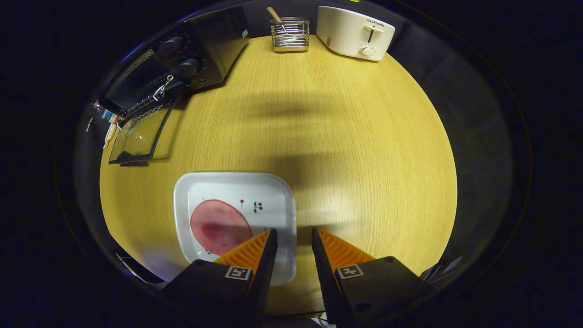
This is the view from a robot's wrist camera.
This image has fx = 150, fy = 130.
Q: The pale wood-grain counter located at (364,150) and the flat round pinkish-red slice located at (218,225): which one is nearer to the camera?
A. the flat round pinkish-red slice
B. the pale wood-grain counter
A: A. the flat round pinkish-red slice
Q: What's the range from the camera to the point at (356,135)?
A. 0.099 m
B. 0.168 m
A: B. 0.168 m
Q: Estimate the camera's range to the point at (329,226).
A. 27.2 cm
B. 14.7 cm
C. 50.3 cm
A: B. 14.7 cm
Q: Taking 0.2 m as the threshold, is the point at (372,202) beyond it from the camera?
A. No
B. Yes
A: A. No
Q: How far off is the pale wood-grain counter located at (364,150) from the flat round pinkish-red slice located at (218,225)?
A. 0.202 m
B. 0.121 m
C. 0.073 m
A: A. 0.202 m
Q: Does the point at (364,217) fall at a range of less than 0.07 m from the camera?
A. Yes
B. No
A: B. No
